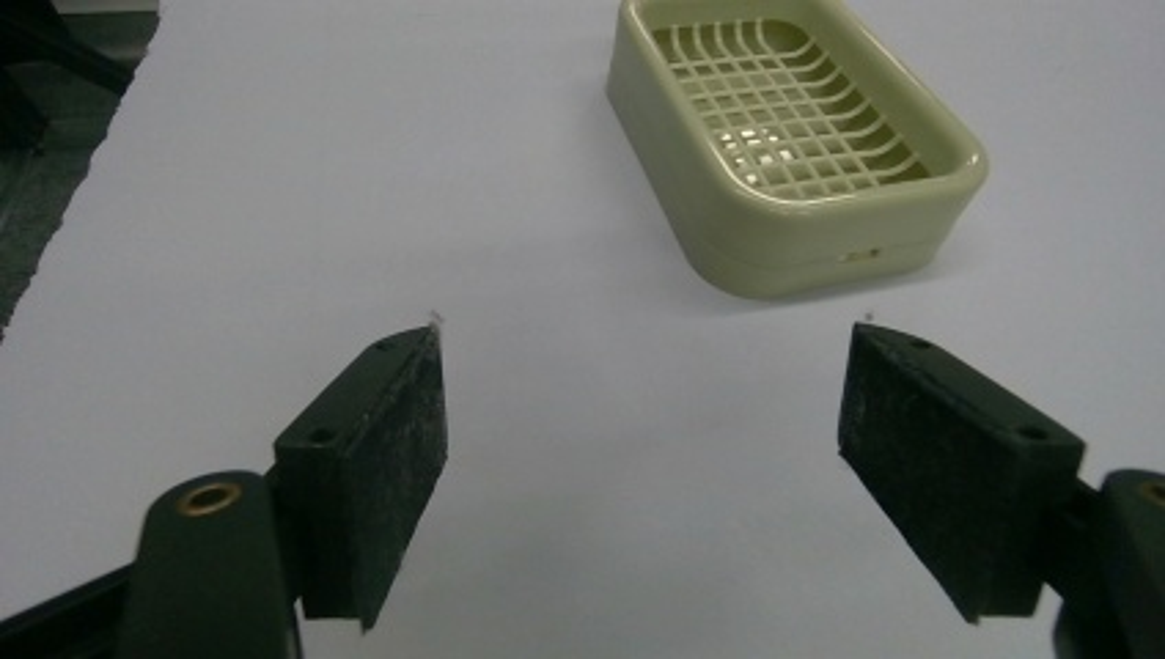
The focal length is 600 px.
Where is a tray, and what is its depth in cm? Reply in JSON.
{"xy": [798, 135], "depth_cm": 20.2}
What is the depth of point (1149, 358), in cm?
17.2
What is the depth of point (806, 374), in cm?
16.2
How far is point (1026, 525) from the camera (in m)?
0.067
